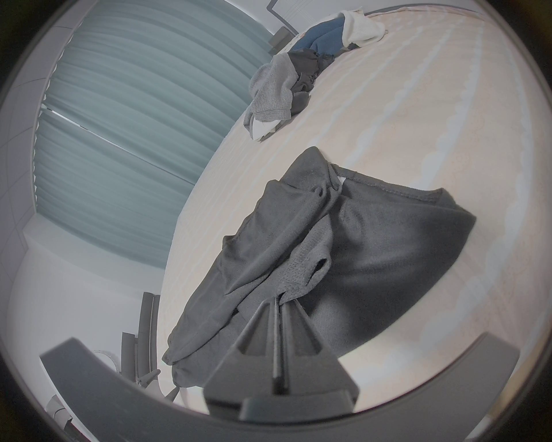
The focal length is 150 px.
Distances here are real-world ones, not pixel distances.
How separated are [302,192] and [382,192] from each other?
0.256 ft

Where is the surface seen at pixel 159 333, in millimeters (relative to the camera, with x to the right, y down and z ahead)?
(-654, 631, 573)

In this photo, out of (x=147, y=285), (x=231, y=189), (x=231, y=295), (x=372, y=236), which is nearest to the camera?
(x=372, y=236)

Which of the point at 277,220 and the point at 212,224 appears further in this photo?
the point at 212,224

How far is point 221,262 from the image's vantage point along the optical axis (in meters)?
0.211

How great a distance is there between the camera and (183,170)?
131.1 cm

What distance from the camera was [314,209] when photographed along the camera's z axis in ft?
0.423

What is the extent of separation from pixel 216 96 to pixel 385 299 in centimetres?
158.7

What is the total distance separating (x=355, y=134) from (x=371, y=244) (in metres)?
0.134

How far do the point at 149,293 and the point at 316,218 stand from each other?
251.6 cm

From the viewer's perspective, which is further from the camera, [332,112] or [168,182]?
[168,182]

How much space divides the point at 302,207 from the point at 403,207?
0.280 ft

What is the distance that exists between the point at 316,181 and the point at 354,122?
0.101 meters

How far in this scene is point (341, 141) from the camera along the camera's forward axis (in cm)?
16.2

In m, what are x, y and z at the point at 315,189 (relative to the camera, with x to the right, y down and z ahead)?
(0.039, -0.031, 0.139)

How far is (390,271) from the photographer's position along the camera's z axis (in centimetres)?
7.9

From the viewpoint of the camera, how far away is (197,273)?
359 millimetres

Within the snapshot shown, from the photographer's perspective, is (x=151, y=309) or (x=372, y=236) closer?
(x=372, y=236)

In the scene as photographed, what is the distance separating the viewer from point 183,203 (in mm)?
1532

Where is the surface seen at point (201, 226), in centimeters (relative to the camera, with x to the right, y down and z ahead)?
(-25.9, 1.7, 49.1)

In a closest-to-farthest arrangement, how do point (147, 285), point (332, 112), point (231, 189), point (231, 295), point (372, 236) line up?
point (372, 236) → point (231, 295) → point (332, 112) → point (231, 189) → point (147, 285)

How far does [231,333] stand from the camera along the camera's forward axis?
167mm

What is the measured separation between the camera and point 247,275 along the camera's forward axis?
0.156 meters
